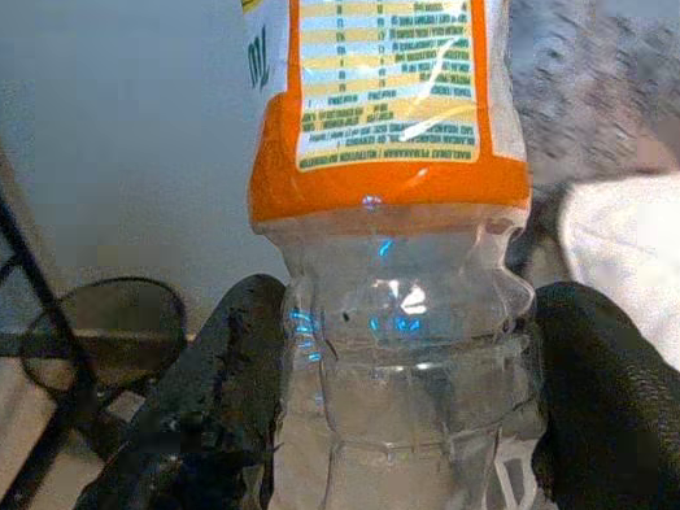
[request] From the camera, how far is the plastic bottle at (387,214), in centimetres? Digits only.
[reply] 7.1
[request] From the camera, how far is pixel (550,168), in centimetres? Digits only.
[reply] 50.8
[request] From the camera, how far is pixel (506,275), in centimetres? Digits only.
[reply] 8.0
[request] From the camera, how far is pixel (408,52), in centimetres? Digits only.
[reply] 7.3
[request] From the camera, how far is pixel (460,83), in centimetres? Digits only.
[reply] 7.3
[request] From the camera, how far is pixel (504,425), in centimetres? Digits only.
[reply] 8.0
